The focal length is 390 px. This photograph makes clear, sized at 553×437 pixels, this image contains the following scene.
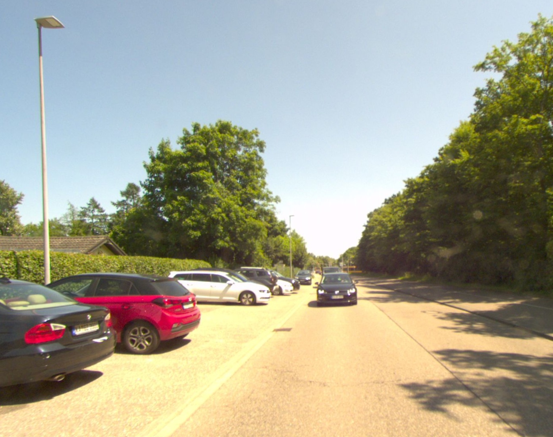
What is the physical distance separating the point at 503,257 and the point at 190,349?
19.8 meters

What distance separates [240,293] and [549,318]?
11.8 m

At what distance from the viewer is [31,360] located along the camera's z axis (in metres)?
4.77

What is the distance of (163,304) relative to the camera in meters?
7.59

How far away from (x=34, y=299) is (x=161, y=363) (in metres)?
2.34

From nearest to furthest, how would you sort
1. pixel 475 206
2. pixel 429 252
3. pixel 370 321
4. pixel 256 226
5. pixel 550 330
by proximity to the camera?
pixel 550 330
pixel 370 321
pixel 475 206
pixel 256 226
pixel 429 252

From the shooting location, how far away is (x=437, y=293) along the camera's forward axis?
19343 mm

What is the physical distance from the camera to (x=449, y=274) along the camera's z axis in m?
30.9

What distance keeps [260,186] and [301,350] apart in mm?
28455

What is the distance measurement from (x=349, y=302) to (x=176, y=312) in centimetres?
1060

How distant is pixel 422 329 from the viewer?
883cm

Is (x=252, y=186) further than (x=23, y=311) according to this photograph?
Yes

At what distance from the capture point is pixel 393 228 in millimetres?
53781

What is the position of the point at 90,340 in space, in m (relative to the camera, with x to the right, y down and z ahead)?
(-2.44, 1.69, 5.60)

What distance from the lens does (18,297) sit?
226 inches

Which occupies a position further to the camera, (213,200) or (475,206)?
(213,200)

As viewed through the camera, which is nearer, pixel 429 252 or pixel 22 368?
pixel 22 368

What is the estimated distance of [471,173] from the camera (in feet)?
73.7

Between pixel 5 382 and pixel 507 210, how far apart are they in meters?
21.2

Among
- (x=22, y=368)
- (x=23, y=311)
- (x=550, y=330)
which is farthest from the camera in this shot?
(x=550, y=330)

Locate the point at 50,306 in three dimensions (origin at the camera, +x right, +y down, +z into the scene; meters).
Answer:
(-3.12, 1.30, 6.05)

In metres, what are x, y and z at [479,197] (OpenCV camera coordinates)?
(13.44, -1.47, 23.87)

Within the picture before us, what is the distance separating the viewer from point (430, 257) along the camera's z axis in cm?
4443
